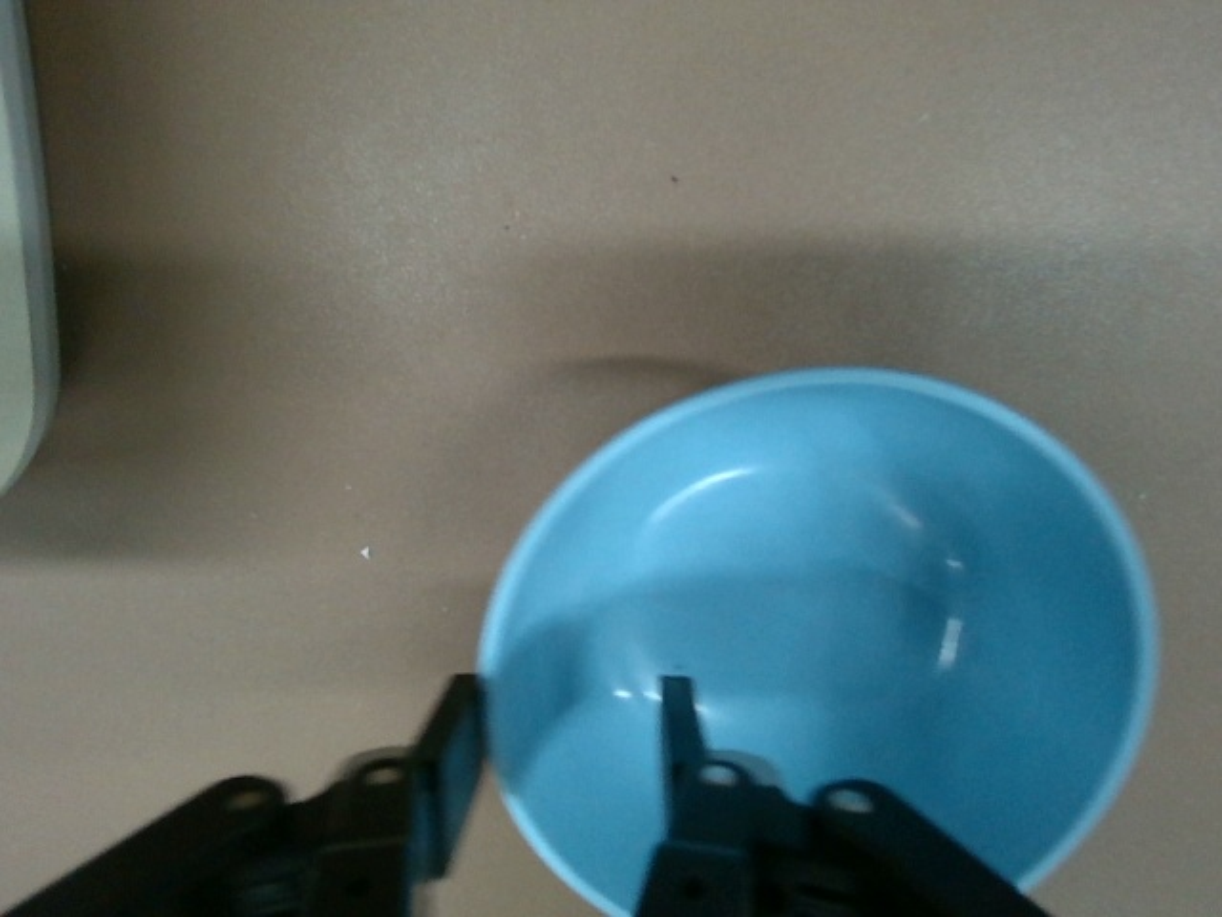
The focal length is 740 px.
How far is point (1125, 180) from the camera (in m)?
0.168
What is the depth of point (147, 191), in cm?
16.7
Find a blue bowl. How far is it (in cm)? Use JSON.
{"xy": [898, 591], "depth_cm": 17.6}
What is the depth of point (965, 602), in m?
0.173
